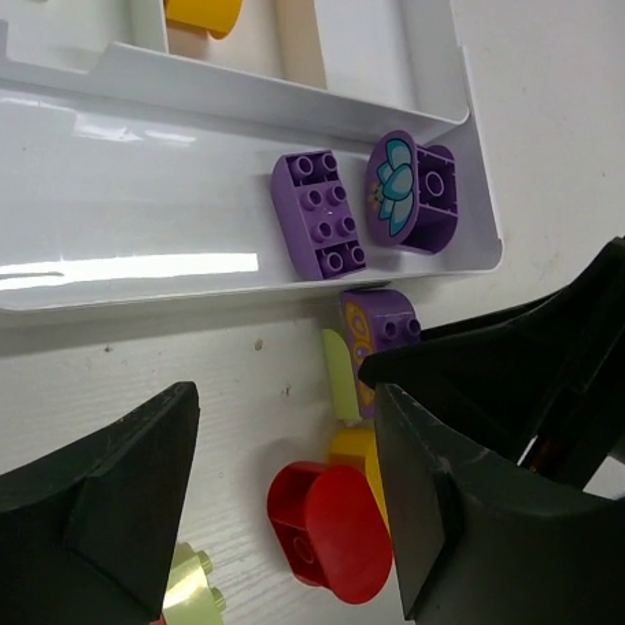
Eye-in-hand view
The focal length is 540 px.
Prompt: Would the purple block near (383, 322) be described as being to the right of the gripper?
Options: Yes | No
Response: Yes

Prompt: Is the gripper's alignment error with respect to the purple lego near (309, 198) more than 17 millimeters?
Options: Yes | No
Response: Yes

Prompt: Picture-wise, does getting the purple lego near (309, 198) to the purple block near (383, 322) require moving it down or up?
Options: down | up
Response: down

